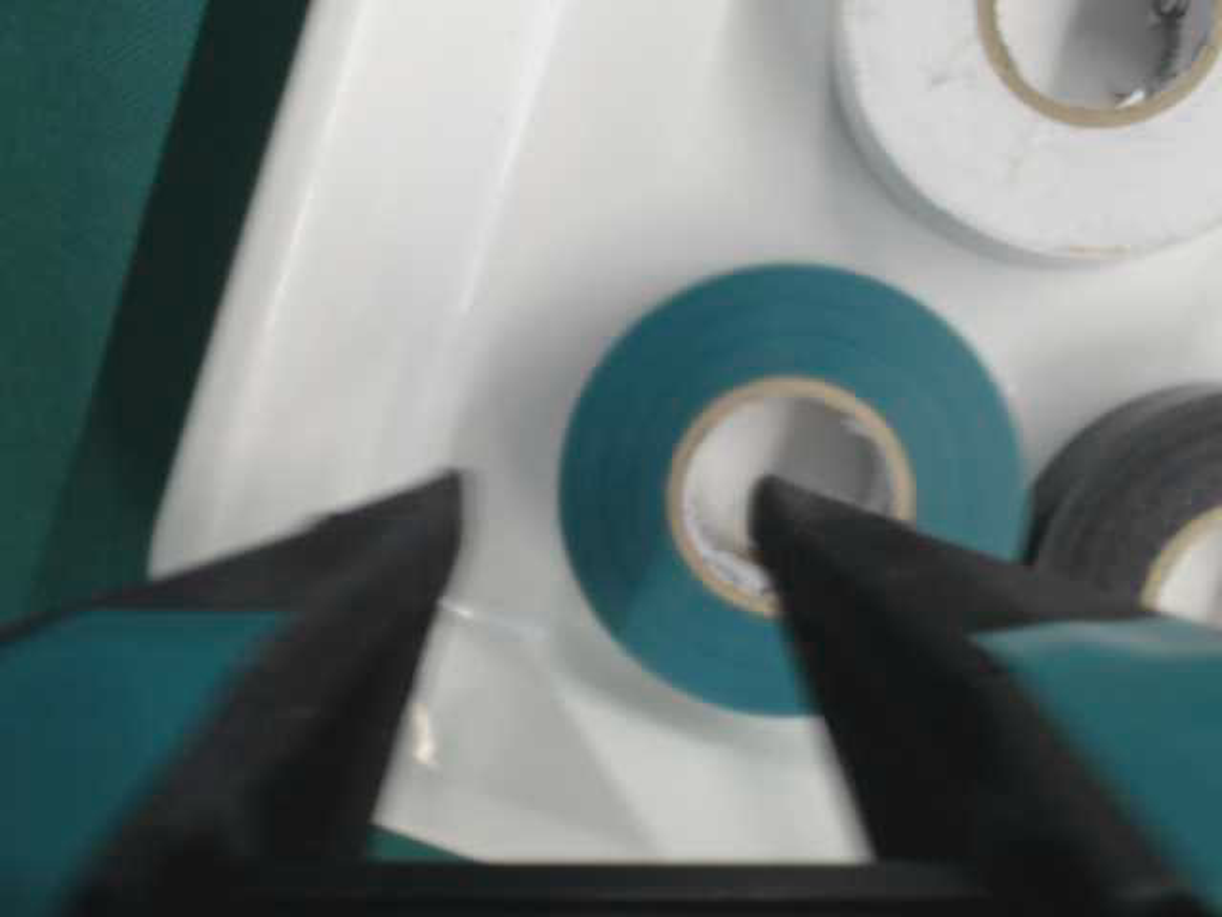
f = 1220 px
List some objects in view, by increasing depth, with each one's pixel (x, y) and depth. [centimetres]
1. white tape roll: [1043, 128]; 18.1 cm
2. black tape roll: [1133, 490]; 18.4 cm
3. teal tape roll: [865, 339]; 18.7 cm
4. white plastic tray: [459, 207]; 20.3 cm

